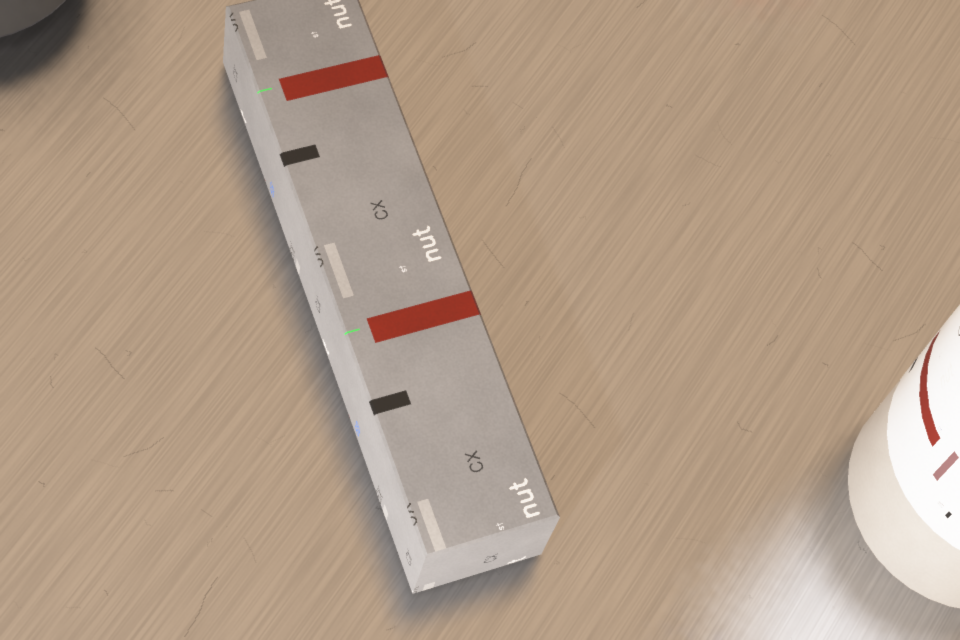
Q1. Guess how far the point at [431, 362] is from the lens. Round it.
A1. 62 cm.

Q2. What depth would a depth sensor at the camera report for the box seen at [387, 291]? Round it.
A2. 63 cm.

Q3. From this vantage point, how far off is the point at [457, 513]? Round it.
A3. 61 cm.

Q4. The point at [357, 253] — depth? Round it.
A4. 64 cm.

Q5. Looking at this photo, what's the depth of the point at [437, 335]? Round it.
A5. 63 cm.

Q6. Does the point at [702, 428] fall at a range of less than 27 cm from the camera? True or false?
A6. False.

Q7. Tell me if the point at [821, 225] is beyond 50 cm from the camera. True or false?
A7. True.

